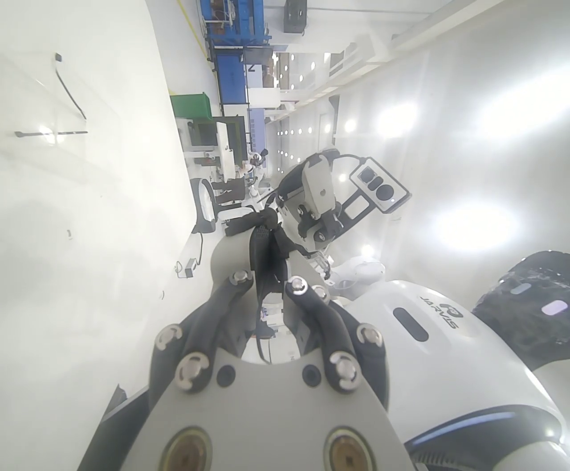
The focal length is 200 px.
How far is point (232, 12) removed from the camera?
13.883ft

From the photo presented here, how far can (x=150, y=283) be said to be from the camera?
0.390 meters

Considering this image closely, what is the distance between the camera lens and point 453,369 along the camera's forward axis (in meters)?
0.297

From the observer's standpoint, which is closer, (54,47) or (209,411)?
(209,411)

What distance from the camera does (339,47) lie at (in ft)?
15.321

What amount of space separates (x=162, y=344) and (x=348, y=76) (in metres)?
6.718

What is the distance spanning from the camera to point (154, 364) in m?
0.067

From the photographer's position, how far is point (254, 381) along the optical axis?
60 mm

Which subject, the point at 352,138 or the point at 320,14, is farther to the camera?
the point at 352,138

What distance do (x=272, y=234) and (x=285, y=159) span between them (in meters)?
7.338

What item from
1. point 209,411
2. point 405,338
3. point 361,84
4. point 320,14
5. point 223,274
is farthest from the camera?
point 361,84

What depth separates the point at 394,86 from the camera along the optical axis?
4555mm

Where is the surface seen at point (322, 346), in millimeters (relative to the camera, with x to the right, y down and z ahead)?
(17, 39, 69)

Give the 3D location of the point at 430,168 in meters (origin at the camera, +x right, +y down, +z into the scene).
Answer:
(3.268, -1.368, 4.158)

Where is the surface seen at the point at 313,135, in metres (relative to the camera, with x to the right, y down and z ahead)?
(1.347, -3.347, 6.758)

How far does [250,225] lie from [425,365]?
375 mm

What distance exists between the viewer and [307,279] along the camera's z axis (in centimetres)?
10.3

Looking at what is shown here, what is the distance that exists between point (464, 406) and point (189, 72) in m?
4.489

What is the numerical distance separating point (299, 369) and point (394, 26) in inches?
264.61

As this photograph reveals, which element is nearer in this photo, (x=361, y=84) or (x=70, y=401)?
(x=70, y=401)

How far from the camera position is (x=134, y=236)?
35.4 centimetres

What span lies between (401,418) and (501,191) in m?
4.865

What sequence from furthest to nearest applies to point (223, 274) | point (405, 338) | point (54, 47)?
point (405, 338), point (54, 47), point (223, 274)
